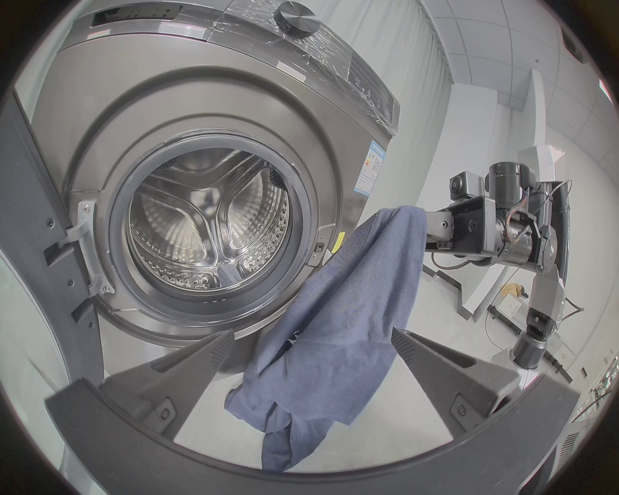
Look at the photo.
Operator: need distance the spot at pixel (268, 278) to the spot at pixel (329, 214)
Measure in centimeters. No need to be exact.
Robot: about 19 cm
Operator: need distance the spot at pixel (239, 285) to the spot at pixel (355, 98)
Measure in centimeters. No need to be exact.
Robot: about 43 cm
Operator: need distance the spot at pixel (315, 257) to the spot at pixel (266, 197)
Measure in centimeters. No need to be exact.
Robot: about 33 cm
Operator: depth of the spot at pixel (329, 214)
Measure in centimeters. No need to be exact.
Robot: about 32 cm
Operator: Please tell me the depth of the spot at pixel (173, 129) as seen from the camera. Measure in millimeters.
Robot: about 123 mm
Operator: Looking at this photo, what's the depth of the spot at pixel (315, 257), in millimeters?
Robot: about 363 mm
